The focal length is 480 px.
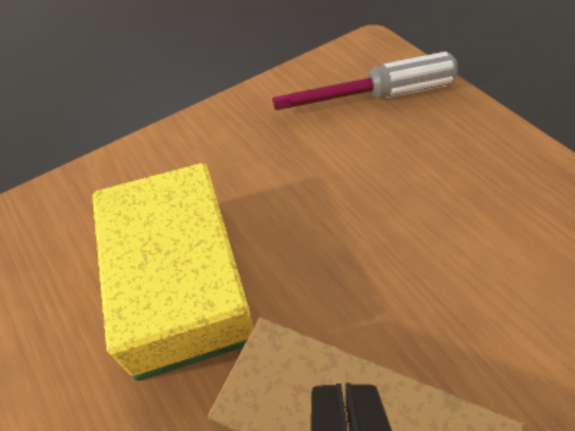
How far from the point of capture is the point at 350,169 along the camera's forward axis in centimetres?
27.7

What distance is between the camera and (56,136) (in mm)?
312

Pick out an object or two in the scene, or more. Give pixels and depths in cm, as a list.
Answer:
- box [424,420]: 16.2 cm
- screwdriver [384,81]: 29.7 cm
- sponge [167,273]: 20.1 cm

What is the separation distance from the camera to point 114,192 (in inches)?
9.07

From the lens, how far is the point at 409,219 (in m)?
0.253

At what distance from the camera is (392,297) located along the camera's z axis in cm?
22.6

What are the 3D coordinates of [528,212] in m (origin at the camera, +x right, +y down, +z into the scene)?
(0.128, -0.001, 0.251)

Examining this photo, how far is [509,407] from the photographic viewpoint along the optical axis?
193mm

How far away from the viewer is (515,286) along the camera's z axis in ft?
0.741

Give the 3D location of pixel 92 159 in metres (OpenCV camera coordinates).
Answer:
(-0.119, -0.034, 0.295)

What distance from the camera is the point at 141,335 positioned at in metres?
0.185
